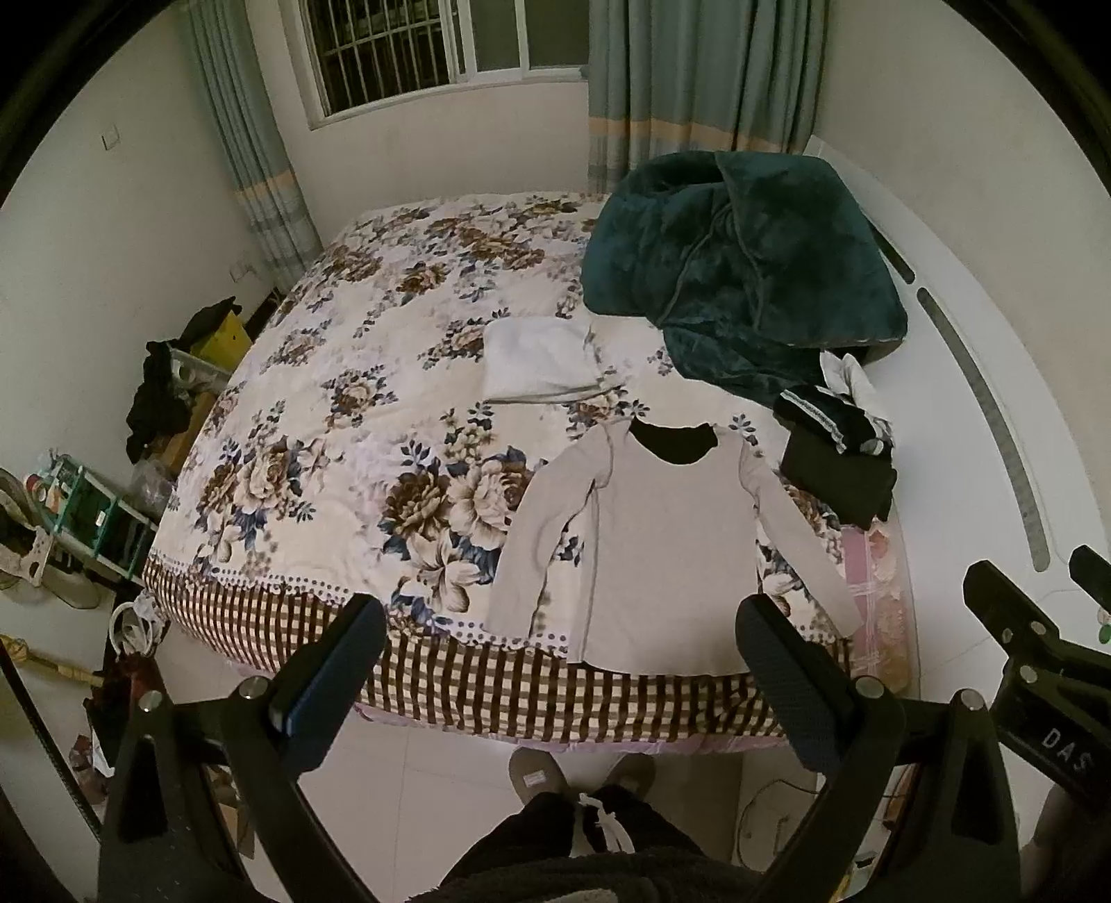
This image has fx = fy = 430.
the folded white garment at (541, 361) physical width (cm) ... 24
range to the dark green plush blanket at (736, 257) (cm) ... 93
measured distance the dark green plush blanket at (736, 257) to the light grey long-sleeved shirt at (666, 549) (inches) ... 30
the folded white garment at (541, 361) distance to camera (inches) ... 34
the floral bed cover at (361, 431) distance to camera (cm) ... 86
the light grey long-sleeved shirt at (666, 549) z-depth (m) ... 0.71
